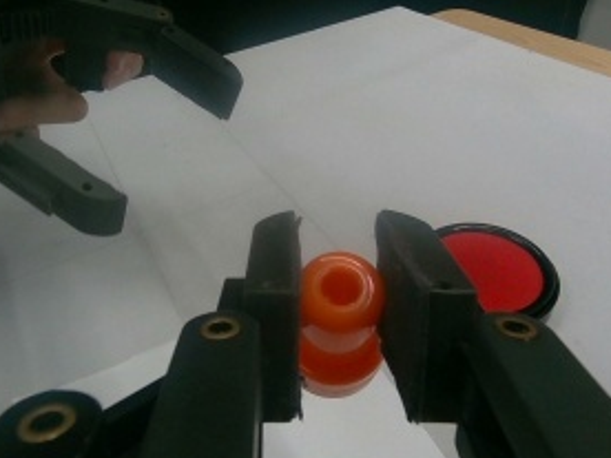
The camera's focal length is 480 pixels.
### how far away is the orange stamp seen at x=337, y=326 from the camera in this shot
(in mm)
90

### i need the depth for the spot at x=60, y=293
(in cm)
26.1

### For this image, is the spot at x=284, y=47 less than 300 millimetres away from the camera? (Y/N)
N

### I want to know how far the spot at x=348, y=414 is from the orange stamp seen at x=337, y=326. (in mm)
118

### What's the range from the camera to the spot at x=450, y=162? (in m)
0.325

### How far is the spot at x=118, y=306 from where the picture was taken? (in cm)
25.0

